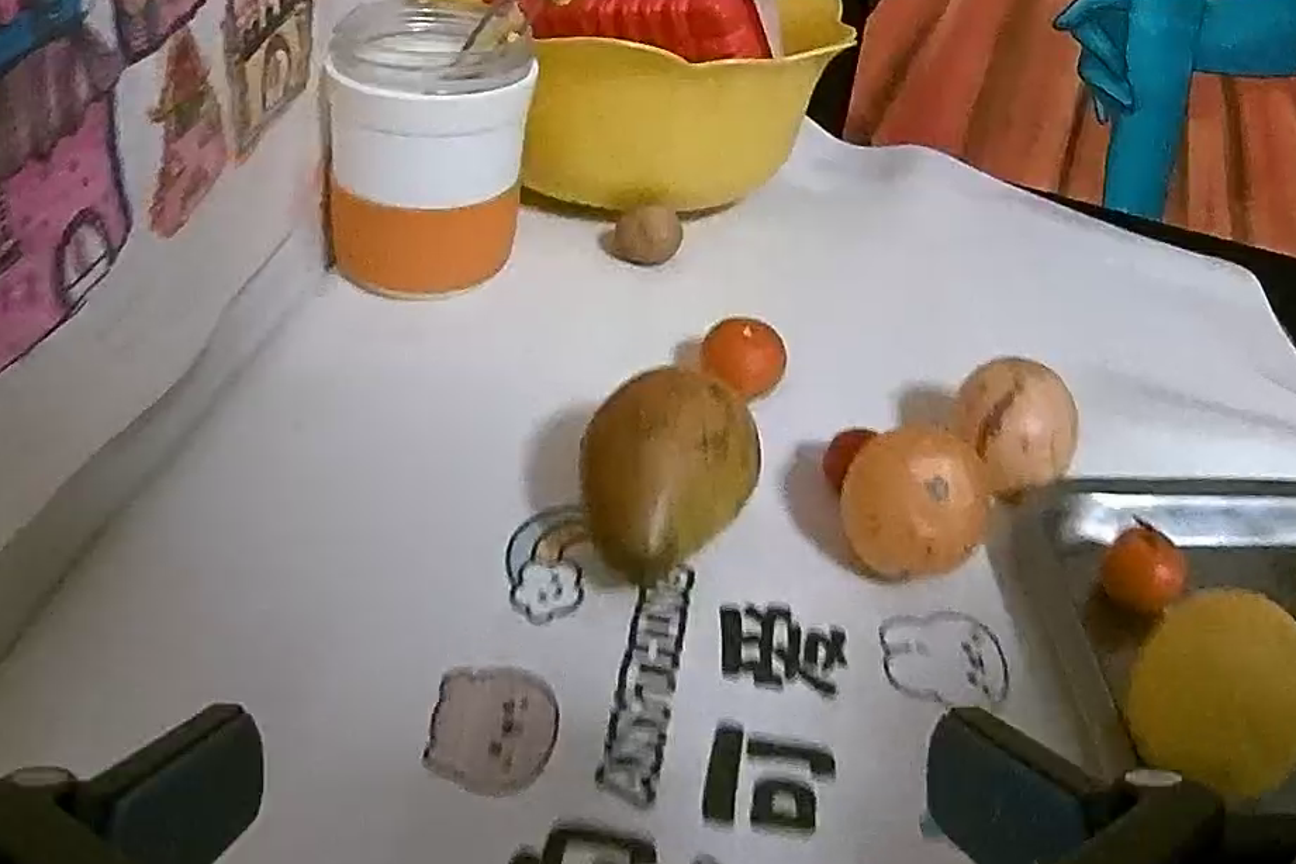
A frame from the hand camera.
### If x were measured rightward from the left edge, which of the dimpled yellow lemon and the image centre would have the higher x, the object or the centre?
The object

### If I exchange the positions of the dimpled yellow lemon and the smooth olive-brown oval fruit at pixel (669, 465), which way does the smooth olive-brown oval fruit at pixel (669, 465) travel in this photo, left or right?
Right

### Assuming the speckled tan fruit at pixel (1013, 425) and the dimpled yellow lemon were identical in real size, which would cover more pixels, the dimpled yellow lemon or the speckled tan fruit at pixel (1013, 425)?
The dimpled yellow lemon

### If depth is the z coordinate along the optical axis, pointing away from the lens, is the depth of the speckled tan fruit at pixel (1013, 425) higher than that of the dimpled yellow lemon?
Yes

### Does a tool sliding straight from the smooth olive-brown oval fruit at pixel (669, 465) to the speckled tan fruit at pixel (1013, 425) move toward the image's right edge?
Yes

